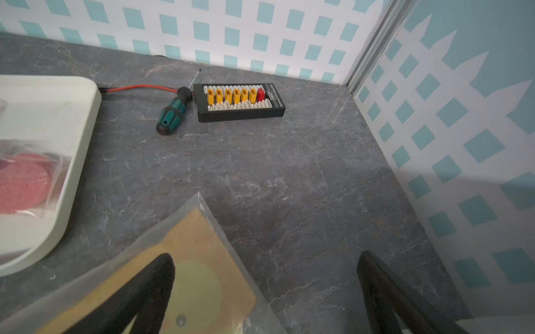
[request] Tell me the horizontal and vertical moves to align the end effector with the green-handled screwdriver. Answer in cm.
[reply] 12.4 centimeters left and 3.0 centimeters up
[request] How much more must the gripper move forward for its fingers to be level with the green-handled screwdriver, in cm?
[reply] 19.5 centimeters
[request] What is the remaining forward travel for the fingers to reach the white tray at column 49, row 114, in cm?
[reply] 17.3 centimeters
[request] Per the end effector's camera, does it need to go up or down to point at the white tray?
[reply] up
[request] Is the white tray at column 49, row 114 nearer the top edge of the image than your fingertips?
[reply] yes
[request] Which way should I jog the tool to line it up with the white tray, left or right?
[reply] left
